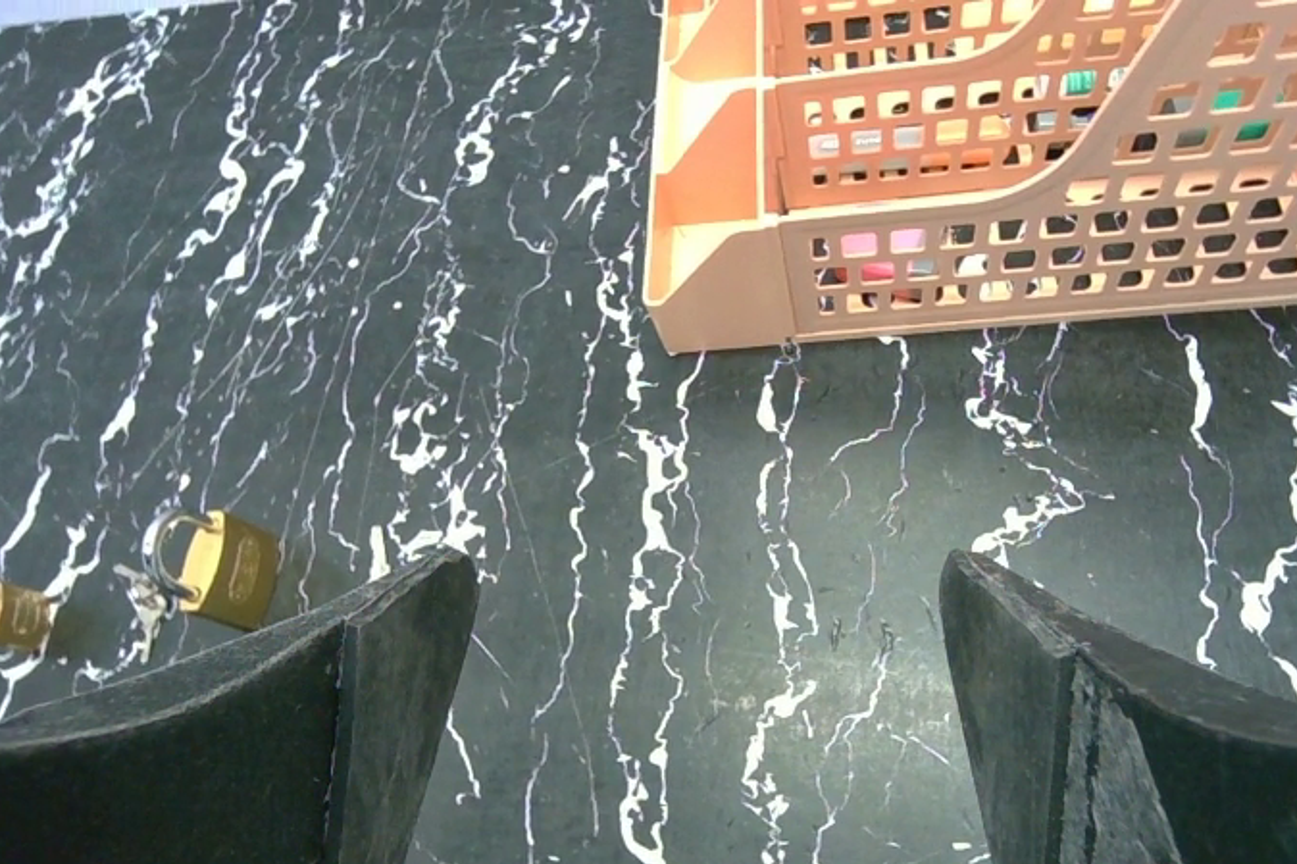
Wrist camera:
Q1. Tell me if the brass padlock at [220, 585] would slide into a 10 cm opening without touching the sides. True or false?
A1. true

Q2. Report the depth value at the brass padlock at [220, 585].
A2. approx. 37.7 cm

